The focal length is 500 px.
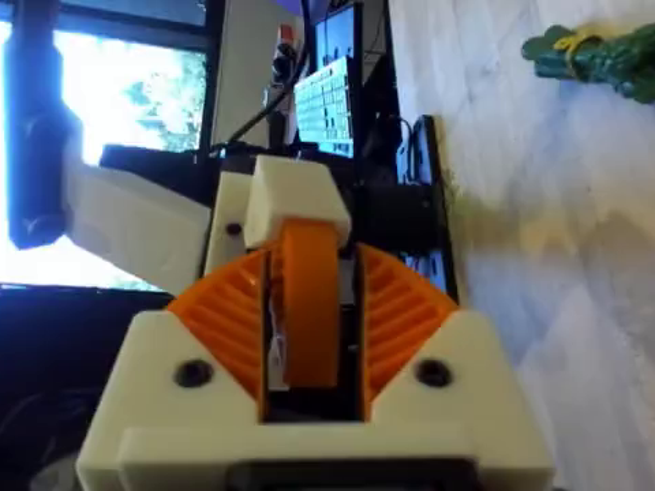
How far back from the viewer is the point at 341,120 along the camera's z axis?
30.17 inches

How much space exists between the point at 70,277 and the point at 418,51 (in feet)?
6.75

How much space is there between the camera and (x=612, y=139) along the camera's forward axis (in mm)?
260

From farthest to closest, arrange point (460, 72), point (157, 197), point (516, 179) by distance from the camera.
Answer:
point (460, 72), point (516, 179), point (157, 197)

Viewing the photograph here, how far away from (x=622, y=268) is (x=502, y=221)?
10.8cm

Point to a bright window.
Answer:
[127, 102]

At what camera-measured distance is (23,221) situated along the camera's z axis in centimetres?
27.8

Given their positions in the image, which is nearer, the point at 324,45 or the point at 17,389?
the point at 324,45

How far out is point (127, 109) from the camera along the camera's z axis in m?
2.62

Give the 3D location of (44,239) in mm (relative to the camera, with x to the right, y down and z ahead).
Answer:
(-166, -4, 285)

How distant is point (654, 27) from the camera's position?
0.727 feet

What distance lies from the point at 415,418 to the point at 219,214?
0.17m

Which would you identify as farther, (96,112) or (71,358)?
(96,112)

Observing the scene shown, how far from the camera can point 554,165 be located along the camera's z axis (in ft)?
0.99

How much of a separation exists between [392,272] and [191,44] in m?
2.95

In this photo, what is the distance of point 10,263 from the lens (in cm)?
207.5

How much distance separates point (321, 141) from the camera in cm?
90.5

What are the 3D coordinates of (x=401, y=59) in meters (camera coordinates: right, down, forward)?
(0.085, -0.214, 0.574)
